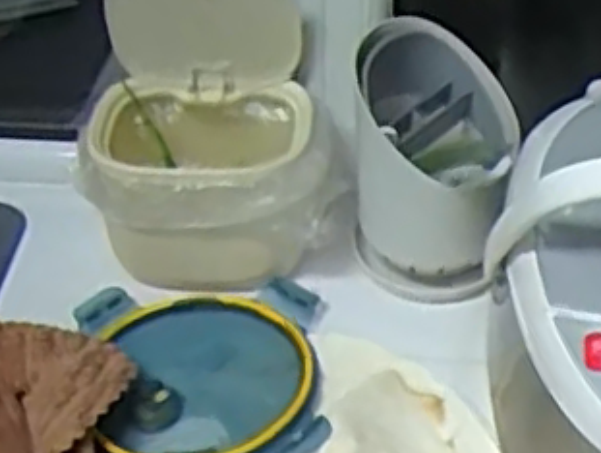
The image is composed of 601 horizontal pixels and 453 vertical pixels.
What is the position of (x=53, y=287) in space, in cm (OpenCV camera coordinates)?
(-19.7, 4.9, 87.1)

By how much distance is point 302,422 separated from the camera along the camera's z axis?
688mm

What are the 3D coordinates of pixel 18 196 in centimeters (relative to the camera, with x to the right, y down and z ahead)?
(-23.3, -2.5, 90.3)

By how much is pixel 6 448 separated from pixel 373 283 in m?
0.29

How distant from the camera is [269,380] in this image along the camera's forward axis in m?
0.77

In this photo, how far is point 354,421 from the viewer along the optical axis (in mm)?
697

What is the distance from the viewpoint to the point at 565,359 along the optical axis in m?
0.55

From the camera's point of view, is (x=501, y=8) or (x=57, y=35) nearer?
(x=501, y=8)

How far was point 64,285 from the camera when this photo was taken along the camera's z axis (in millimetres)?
870

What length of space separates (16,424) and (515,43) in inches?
20.73

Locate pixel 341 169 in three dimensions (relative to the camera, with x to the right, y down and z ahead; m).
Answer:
(0.031, -0.043, 0.824)

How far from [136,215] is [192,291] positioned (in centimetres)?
8.3

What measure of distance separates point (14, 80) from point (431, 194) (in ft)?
1.36

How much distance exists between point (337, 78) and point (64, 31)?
11.61 inches

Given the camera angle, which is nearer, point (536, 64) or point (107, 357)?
point (107, 357)

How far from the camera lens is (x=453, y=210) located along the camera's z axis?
773 mm

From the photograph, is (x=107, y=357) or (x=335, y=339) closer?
(x=107, y=357)

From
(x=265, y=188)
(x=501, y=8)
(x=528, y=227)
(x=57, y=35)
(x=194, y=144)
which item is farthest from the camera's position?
(x=57, y=35)

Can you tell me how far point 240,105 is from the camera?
826mm

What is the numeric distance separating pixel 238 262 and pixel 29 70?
0.32 metres

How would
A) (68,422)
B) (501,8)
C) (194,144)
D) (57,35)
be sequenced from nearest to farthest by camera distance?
(68,422), (194,144), (501,8), (57,35)

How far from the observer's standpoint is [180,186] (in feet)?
2.42

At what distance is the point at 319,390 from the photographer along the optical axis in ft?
2.37
